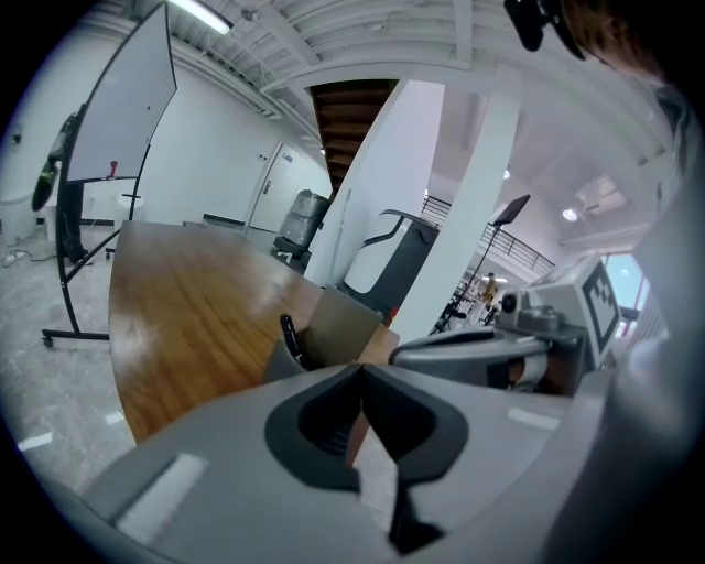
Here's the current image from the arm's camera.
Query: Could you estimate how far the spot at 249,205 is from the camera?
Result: ~2.91 meters
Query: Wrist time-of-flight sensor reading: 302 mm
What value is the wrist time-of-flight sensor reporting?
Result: 302 mm
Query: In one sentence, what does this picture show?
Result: It shows a fisheye view from a gripper at a brown table in a white-walled indoor room with a whiteboard on a stand.
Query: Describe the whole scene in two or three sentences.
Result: A wide fisheye view shows a bright indoor space with white walls, exposed ceiling beams and a light-coloured floor. Gray gripper parts fill the foreground beside a brown table, with a dark pen-like object standing in a holder. A wheeled whiteboard is on the left, and the underside of a wooden staircase and a railing are visible farther back.
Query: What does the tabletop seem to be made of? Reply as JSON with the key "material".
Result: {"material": "wood"}
